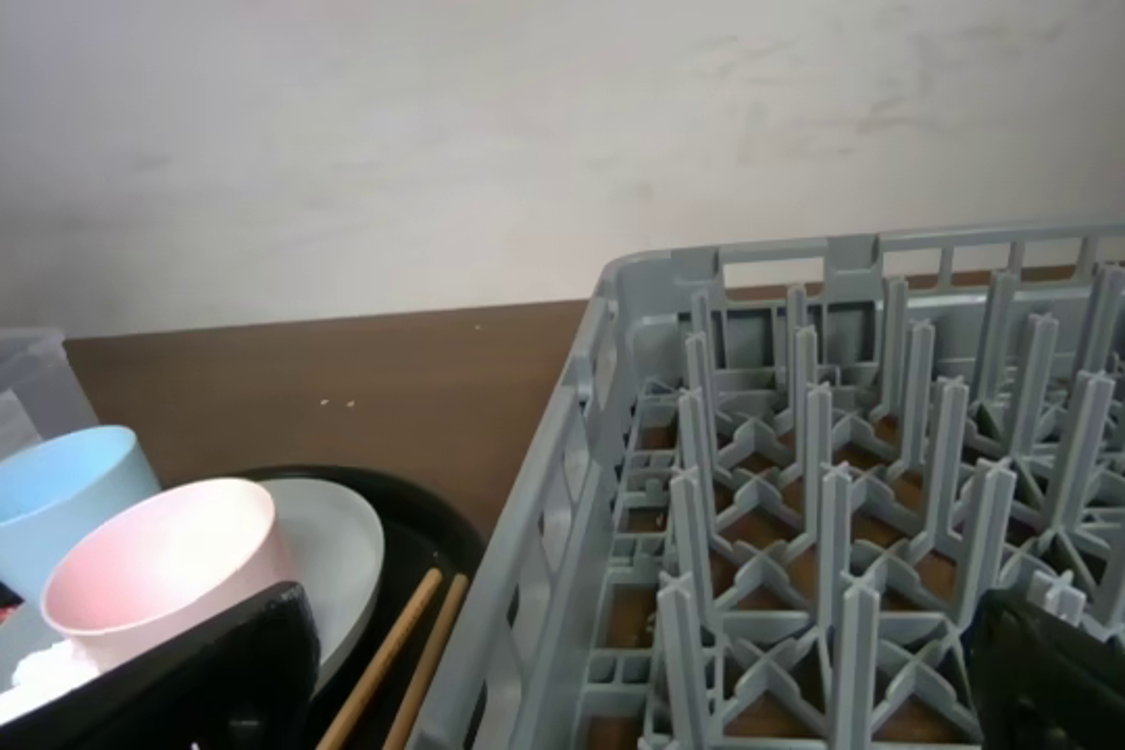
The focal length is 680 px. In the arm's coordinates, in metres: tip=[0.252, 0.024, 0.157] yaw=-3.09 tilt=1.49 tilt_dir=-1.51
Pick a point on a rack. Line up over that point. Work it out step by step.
Rack: pixel (911, 417)
Where the gripper would land: below the image
Offset right in the image ≈ 0.128 m
Offset up in the image ≈ 0.234 m
Image right, in the arm's axes = (cos(yaw), sin(yaw)) = (cos(-3.09), sin(-3.09)) = (-0.999, -0.052)
Image up, in the arm's axes = (-sin(yaw), cos(yaw)) = (0.052, -0.999)
Move = offset right · image right + offset up · image up = 0.128 · (-0.999, -0.052) + 0.234 · (0.052, -0.999) = (-0.116, -0.240) m
New position = tip + move = (0.252, 0.024) + (-0.116, -0.240) = (0.136, -0.216) m
Distance to move = √((-0.116)² + (-0.240)²) = 0.267 m
Lined up before moving (within 0.02 m)? 0.267 ≥ 0.02, so no
